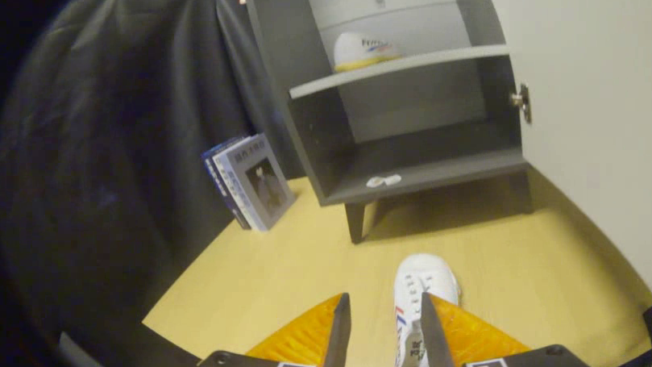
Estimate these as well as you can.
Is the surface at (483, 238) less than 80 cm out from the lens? Yes.
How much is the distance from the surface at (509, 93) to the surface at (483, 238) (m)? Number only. 0.292
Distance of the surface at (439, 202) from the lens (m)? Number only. 0.521
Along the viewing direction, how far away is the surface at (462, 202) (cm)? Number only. 49.5
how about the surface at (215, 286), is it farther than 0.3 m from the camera Yes.
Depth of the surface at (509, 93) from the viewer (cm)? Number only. 33.6
